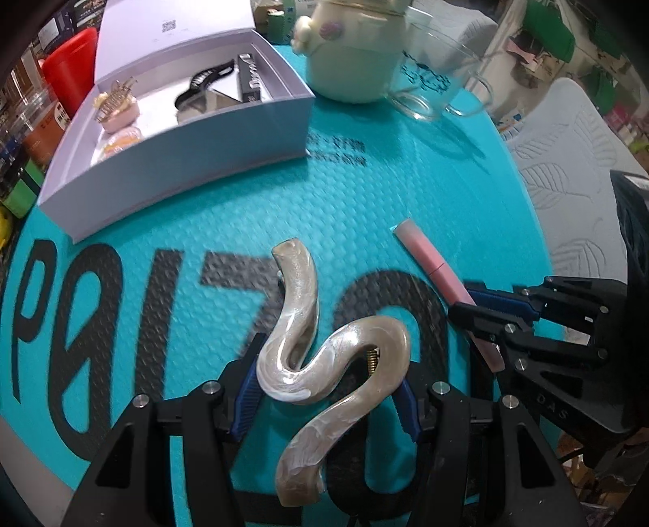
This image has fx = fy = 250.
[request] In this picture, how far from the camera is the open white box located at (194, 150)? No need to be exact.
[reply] Seen from the camera, the open white box located at (194, 150) lies at a depth of 14 cm.
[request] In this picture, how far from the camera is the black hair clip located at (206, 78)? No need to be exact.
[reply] Seen from the camera, the black hair clip located at (206, 78) lies at a depth of 20 cm.
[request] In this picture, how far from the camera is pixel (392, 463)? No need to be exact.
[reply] Seen from the camera, pixel (392, 463) lies at a depth of 12 cm.
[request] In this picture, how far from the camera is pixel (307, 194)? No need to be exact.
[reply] Seen from the camera, pixel (307, 194) lies at a depth of 17 cm.
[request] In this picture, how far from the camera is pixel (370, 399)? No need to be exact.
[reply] Seen from the camera, pixel (370, 399) lies at a depth of 8 cm.
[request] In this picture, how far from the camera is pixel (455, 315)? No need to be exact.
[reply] Seen from the camera, pixel (455, 315) lies at a depth of 15 cm.
